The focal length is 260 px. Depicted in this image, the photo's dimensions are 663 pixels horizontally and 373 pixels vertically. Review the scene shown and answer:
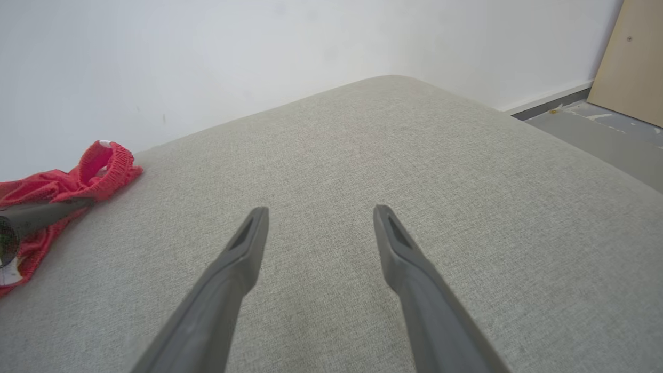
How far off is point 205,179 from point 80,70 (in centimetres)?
44.2

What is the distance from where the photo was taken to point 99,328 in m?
0.163

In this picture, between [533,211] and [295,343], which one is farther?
[533,211]

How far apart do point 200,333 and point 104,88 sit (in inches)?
25.52

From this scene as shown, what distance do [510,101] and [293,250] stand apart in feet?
2.957

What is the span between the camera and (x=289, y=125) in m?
0.358

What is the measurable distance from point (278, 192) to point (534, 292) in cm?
20.0

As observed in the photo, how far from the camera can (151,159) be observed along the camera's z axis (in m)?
0.361

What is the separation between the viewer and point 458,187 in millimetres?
211

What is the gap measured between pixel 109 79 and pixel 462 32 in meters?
0.788

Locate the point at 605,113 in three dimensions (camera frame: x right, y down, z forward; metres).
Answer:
(0.860, -0.230, 0.794)

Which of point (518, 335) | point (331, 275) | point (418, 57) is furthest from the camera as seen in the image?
point (418, 57)

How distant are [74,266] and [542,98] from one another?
1148 mm

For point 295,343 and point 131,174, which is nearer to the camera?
point 295,343

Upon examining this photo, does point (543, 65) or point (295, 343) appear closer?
point (295, 343)

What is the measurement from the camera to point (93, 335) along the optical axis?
16.0 cm

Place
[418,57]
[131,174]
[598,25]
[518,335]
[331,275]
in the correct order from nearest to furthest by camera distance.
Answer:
[518,335] → [331,275] → [131,174] → [418,57] → [598,25]

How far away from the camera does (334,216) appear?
20.6 cm

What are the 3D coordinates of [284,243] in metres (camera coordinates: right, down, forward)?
(-0.036, 0.043, 0.194)

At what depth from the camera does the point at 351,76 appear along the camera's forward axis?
2.085ft

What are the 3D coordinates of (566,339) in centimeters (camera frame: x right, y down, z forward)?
(12.0, 7.8, 12.1)

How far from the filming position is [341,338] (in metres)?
0.141

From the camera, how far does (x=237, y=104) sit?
592 mm
